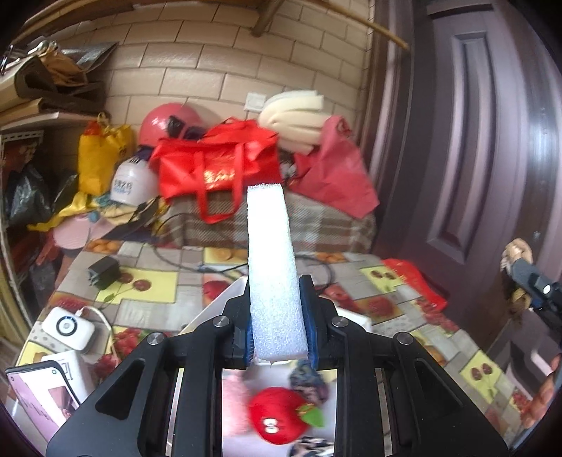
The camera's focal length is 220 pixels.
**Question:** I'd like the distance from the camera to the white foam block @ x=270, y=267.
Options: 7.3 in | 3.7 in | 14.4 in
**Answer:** 3.7 in

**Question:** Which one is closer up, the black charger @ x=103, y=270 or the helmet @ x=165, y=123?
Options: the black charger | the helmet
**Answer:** the black charger

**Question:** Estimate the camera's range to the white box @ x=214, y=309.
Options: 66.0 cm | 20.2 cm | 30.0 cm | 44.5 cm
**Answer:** 30.0 cm

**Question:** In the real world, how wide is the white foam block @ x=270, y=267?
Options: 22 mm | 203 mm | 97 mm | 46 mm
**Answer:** 22 mm

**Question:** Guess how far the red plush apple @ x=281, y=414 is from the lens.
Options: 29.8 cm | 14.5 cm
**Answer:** 14.5 cm

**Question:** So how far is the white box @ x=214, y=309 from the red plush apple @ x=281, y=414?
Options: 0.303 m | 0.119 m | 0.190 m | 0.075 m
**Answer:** 0.190 m

